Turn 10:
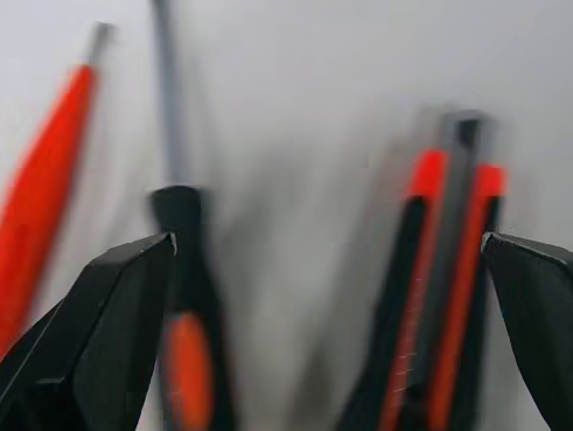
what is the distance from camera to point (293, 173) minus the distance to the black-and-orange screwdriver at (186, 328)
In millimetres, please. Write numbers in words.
twenty millimetres
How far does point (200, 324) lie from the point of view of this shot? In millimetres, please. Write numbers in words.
one hundred twenty millimetres
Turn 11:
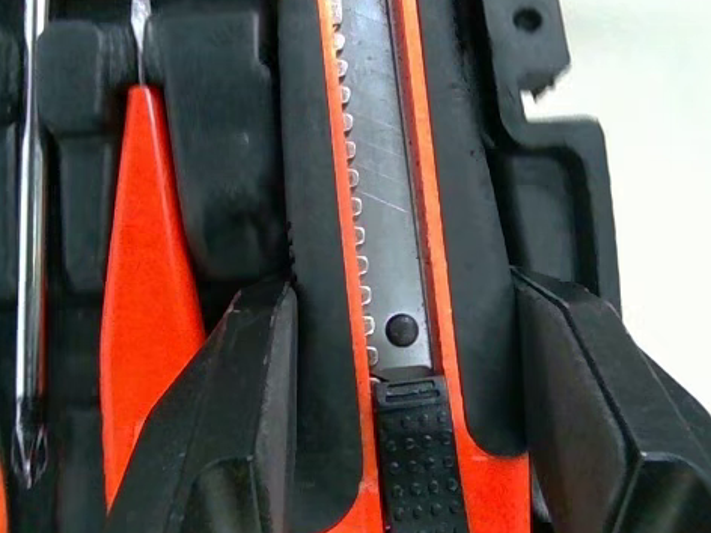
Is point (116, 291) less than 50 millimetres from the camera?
no
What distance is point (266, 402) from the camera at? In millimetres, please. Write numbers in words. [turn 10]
one hundred twenty-one millimetres
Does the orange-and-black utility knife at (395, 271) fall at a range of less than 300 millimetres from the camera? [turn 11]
yes
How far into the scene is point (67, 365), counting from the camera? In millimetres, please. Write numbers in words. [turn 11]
one hundred one millimetres
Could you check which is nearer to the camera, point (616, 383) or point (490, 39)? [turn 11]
point (616, 383)
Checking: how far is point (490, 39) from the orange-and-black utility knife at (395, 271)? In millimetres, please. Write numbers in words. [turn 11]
forty-one millimetres
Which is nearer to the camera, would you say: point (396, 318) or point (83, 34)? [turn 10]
point (396, 318)
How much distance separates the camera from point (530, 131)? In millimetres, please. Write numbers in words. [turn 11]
ninety-four millimetres
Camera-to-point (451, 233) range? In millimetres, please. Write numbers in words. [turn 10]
one hundred twenty-seven millimetres
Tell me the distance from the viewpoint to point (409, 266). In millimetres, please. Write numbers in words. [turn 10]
one hundred twenty-three millimetres
